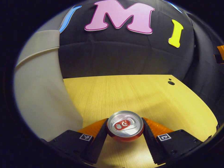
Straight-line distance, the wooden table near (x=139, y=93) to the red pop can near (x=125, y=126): 0.277 meters.
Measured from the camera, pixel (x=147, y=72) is 0.504 meters away.
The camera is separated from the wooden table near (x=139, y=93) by 0.352 meters.
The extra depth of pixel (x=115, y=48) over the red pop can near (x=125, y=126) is 0.263 meters.
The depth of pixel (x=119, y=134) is 0.093 meters.
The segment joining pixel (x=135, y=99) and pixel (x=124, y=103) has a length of 0.063 meters.
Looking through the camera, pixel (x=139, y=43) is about 0.344 meters away.
